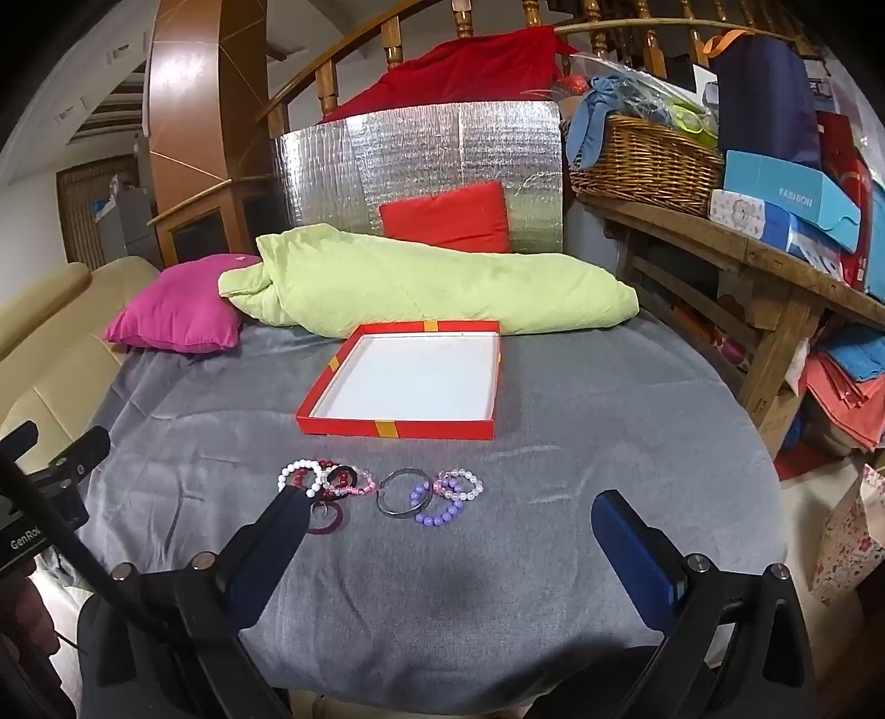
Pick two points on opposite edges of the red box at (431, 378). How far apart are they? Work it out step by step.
Physical span ≈ 27.4 cm
Edge pixels: (319, 377), (498, 380)
Apparent span = √((498 − 319)² + (380 − 377)²) = 179 px
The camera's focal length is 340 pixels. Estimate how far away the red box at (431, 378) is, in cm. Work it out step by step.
Depth = focal length × physical span / apparent span = 340 × 27.4 / 179 = 52.0 cm
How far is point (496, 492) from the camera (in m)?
0.33
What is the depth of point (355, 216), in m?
1.04
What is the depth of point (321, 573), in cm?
27.5
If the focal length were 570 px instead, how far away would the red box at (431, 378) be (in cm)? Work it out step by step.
Depth = focal length × physical span / apparent span = 570 × 27.4 / 179 = 87.3 cm
